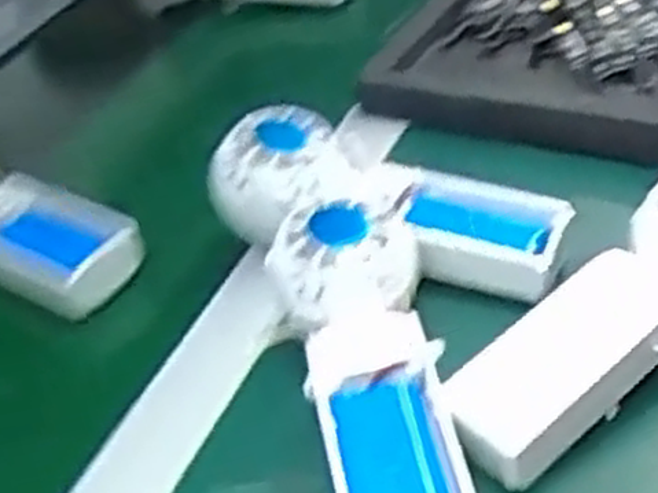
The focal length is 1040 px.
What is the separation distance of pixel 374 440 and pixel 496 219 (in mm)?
155

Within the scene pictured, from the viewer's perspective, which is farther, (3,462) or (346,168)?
(3,462)

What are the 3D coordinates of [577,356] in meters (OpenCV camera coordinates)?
(0.097, 0.043, 0.402)

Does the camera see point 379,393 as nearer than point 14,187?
Yes

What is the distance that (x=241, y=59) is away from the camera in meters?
0.757

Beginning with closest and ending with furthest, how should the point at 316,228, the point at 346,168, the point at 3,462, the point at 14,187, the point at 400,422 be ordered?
the point at 400,422
the point at 316,228
the point at 346,168
the point at 14,187
the point at 3,462

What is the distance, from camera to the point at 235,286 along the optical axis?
50.0cm

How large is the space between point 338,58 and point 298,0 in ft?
0.193

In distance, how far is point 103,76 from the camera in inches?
32.71

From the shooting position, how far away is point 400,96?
58.4 centimetres

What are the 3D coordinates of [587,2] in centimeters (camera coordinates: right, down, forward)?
(15.8, -14.9, 62.4)

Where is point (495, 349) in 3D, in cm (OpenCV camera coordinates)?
(6.6, 4.1, 41.3)

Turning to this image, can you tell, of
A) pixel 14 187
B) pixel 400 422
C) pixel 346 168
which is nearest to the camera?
pixel 400 422

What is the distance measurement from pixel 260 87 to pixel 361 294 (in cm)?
35.7

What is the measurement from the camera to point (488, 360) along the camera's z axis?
1.344 feet

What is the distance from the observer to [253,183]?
0.492 metres

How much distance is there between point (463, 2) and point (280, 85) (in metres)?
0.158

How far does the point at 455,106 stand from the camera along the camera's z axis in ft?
1.875

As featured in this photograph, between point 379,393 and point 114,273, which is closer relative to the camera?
point 379,393

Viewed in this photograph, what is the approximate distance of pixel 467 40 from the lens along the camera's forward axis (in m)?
0.642

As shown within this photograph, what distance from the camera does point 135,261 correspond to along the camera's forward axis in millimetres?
530

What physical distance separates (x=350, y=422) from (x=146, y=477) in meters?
0.088

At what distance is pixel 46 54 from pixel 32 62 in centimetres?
1.6
